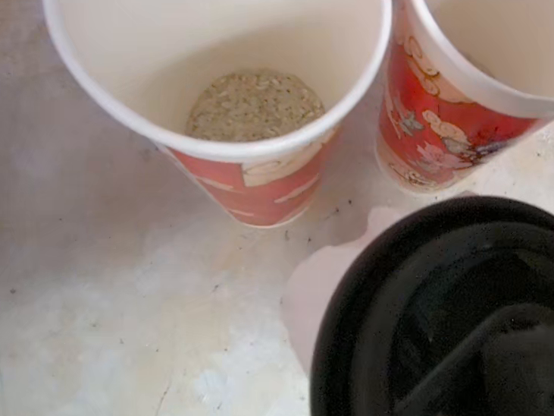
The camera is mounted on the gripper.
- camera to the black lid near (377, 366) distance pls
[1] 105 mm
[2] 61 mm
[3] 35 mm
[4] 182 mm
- 1
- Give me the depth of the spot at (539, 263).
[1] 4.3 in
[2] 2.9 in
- 1
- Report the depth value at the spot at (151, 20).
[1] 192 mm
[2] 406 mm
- 1
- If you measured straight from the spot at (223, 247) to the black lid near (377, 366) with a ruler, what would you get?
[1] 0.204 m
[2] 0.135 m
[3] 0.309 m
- 1
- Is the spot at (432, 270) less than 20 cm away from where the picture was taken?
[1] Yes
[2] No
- 1
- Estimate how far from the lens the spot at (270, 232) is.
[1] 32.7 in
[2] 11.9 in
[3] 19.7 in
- 2
